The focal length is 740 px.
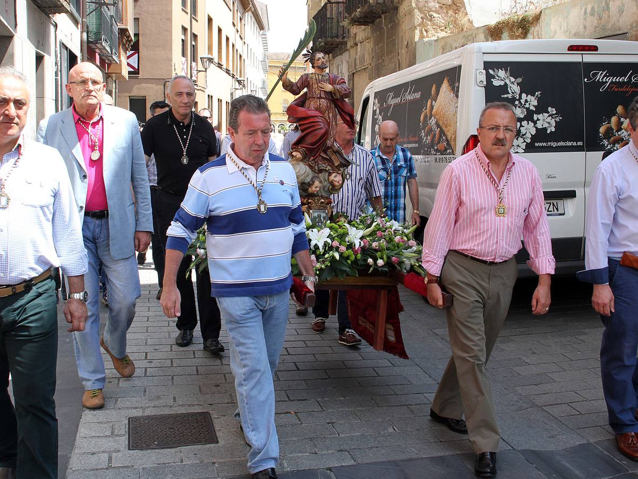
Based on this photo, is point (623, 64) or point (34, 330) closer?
point (34, 330)

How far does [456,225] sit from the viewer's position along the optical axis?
4145 millimetres

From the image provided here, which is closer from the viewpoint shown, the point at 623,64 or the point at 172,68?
the point at 623,64

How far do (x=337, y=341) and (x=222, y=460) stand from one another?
265 cm

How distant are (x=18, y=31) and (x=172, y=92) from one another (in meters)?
7.89

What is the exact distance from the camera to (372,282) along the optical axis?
4.92 meters

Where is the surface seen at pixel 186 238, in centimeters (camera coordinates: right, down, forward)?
(-66, 0, 372)

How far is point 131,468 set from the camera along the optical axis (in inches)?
151

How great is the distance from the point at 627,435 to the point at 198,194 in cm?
274

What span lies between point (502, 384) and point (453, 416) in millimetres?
1094

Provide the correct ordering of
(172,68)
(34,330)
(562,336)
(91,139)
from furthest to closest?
(172,68)
(562,336)
(91,139)
(34,330)

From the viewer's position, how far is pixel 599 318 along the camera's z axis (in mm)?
7423

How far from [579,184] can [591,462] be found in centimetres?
359

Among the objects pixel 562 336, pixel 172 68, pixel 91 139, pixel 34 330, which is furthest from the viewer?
pixel 172 68

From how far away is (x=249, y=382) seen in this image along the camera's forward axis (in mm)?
3670

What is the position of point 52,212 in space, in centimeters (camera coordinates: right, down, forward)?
(-123, -13, 343)

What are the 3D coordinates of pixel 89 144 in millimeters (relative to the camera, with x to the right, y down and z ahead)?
(-1465, -609, 4750)

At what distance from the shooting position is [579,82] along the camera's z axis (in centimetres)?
697

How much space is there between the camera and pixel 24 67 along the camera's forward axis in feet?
43.0

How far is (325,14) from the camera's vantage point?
25.8 metres

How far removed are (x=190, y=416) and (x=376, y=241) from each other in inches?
63.4

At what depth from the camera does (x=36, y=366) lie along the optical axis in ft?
10.9

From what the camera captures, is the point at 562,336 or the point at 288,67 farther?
the point at 562,336
